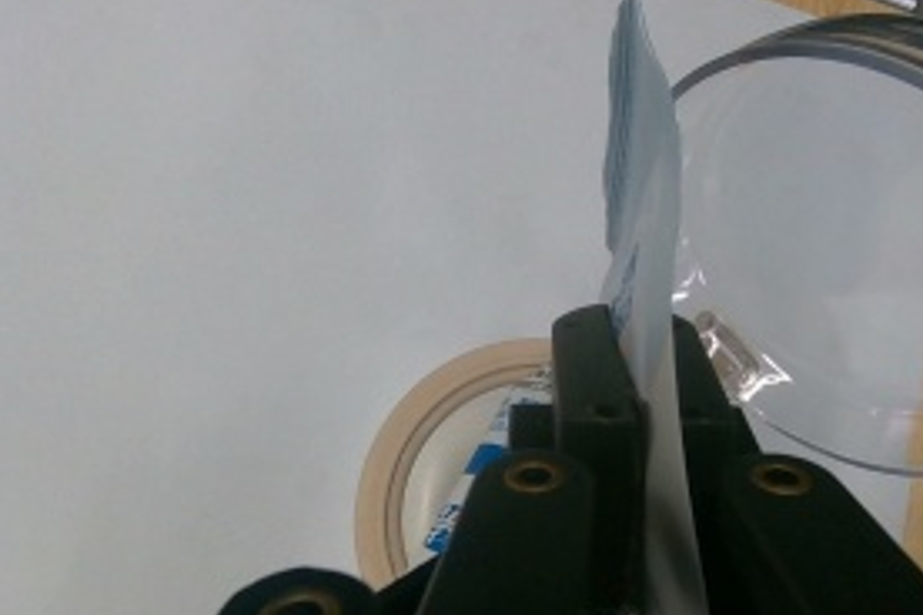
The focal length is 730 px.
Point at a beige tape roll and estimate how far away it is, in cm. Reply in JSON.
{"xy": [483, 372], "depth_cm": 16.0}
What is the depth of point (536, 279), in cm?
26.5
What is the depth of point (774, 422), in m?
0.145
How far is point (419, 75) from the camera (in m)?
0.272
